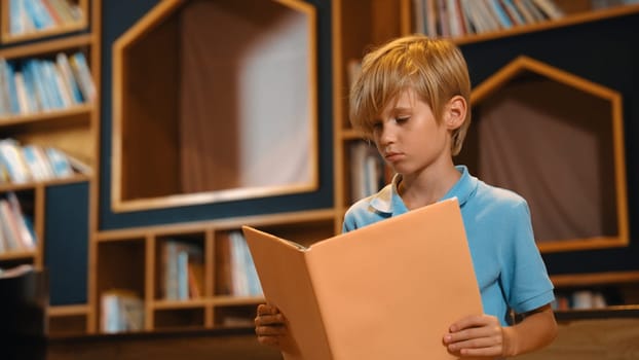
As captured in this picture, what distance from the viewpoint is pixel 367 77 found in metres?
1.22

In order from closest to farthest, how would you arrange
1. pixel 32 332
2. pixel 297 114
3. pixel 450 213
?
1. pixel 450 213
2. pixel 32 332
3. pixel 297 114

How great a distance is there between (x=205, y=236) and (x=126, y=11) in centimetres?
111

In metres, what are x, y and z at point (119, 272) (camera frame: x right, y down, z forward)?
(-0.91, 0.42, 4.07)

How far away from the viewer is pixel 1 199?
418 cm

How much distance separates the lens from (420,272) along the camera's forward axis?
44.3 inches

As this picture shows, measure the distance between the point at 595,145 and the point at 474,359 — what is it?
2.27 metres

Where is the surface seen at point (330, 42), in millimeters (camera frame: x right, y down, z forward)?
(44, -554, 3619)

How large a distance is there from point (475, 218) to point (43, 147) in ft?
11.6

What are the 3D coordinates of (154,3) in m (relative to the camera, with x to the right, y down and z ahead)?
(-0.75, -0.80, 4.07)

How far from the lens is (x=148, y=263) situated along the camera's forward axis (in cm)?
382

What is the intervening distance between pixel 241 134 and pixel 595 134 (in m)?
1.56

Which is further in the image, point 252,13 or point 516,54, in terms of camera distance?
point 252,13

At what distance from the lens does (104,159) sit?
4.02 metres

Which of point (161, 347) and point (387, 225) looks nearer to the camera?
point (387, 225)

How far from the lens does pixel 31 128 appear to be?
14.5 ft

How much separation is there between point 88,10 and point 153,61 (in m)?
0.38

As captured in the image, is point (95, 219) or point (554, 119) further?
point (95, 219)

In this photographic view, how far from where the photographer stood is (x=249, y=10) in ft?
13.3

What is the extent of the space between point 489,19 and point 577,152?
0.59 metres

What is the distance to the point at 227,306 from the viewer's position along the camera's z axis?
3752 mm

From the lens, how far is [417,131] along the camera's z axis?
120cm

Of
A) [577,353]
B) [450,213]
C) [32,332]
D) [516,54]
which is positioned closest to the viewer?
[450,213]
